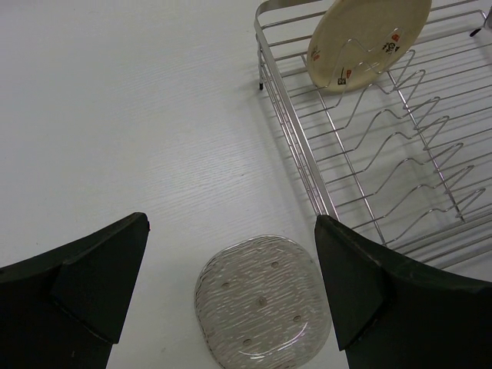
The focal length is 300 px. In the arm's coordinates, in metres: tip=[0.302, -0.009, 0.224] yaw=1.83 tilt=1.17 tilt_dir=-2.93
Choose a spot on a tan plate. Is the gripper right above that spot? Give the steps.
Tan plate: pixel (377, 19)
Where the gripper would land: (217, 251)
Error right in the picture: about 0.174 m
Error up in the picture: about 0.255 m
Picture right, in the arm's axes = (cos(yaw), sin(yaw)) = (cos(1.83), sin(1.83)) = (-0.256, 0.967)
Picture up, in the arm's axes = (-sin(yaw), cos(yaw)) = (-0.967, -0.256)
Move = error right * picture right + error up * picture up = 0.174 * (-0.256, 0.967) + 0.255 * (-0.967, -0.256) = (-0.291, 0.103) m
Target = tip + move = (0.302, -0.009) + (-0.291, 0.103) = (0.011, 0.094) m
Length of the move = sqrt((-0.291)^2 + 0.103^2) = 0.309 m
Lined up (within 0.02 m)? 0.309 >= 0.02, so no
